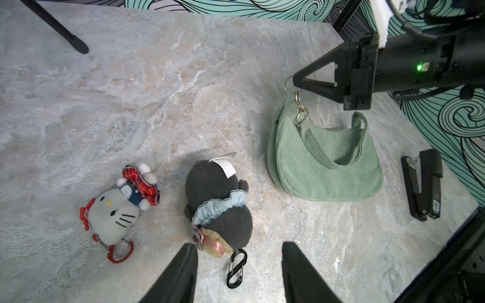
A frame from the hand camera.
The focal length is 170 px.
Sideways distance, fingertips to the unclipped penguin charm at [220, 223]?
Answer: left: 22 mm
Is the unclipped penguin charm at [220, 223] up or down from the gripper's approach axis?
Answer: down
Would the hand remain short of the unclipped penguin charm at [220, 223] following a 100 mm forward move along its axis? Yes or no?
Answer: no
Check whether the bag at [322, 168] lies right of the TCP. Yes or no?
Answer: yes
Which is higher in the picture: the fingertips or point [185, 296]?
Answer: the fingertips
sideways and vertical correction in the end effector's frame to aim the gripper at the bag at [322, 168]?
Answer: right: 153 mm, down: 74 mm
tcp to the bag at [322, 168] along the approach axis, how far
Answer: approximately 205 mm
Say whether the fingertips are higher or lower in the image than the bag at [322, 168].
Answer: lower
